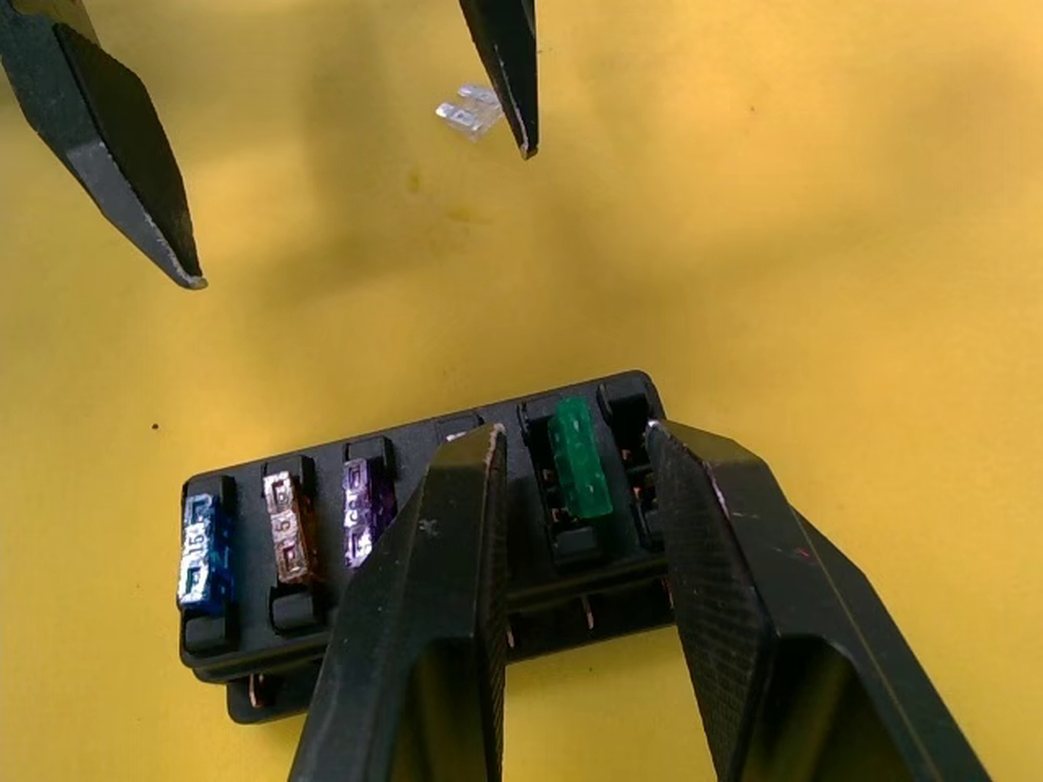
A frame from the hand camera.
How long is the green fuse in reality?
2.2 centimeters
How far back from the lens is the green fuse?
10.7 centimeters
